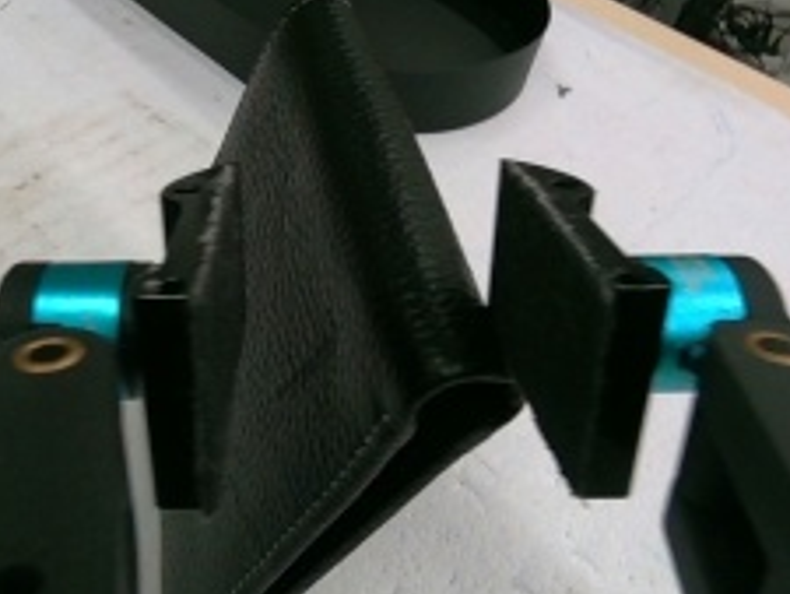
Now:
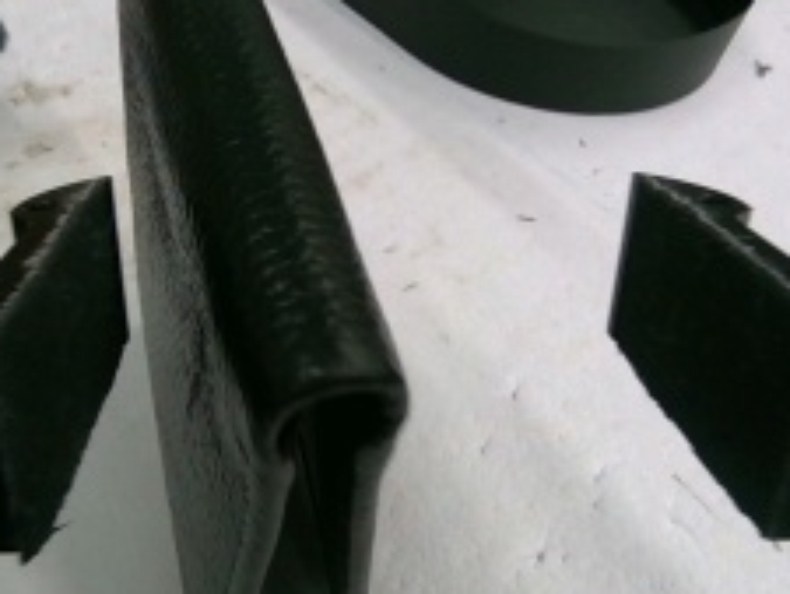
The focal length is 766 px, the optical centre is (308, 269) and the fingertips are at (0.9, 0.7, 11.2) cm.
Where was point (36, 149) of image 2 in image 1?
out of view
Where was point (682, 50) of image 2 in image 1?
[490, 73]
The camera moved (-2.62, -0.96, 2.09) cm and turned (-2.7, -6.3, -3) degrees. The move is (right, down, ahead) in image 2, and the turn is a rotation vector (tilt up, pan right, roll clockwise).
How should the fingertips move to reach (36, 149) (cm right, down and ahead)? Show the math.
In image 1: out of view, so can't triangulate
Depth ~ 24.8 cm
Right of the camera = (x - centre x) * depth / focal length = (36 - 308) * 24.8 / 766 = -8.8 cm
Down from the camera = (y - centre y) * depth / focal length = (149 - 269) * 24.8 / 766 = -3.9 cm
From the fingertips = (right, down, depth) - fingertips = (-8.8, -3.9, 24.8) - (0.9, 0.7, 11.2) = (-9.7, -4.6, 13.6) cm
Between the fingers? no
